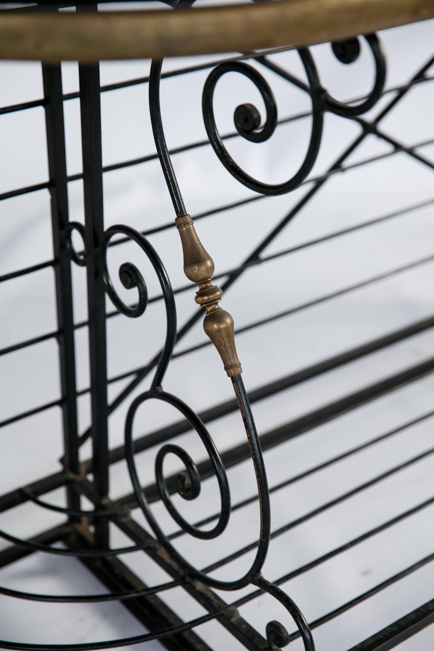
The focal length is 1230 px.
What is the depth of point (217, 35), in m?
0.588
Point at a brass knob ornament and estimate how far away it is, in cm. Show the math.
Location: (207, 294)
Endpoints: (181, 215), (235, 373)
Size in pixels = sqrt((235 - 181)**2 + (373 - 215)**2) = 167 px
Real size ~ 10.2 cm
Distance from the camera = focal length * real size / size in pixels = 1230 * 10.2 / 167 = 75.1 cm
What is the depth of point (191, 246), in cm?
75.2
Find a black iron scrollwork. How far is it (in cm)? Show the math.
Location: (319, 107)
Endpoints: (213, 148), (384, 60)
Size in pixels = sqrt((384 - 213)**2 + (148 - 60)**2) = 192 px
Real size ~ 11.8 cm
Distance from the camera = focal length * real size / size in pixels = 1230 * 11.8 / 192 = 75.6 cm
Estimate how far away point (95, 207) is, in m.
0.857
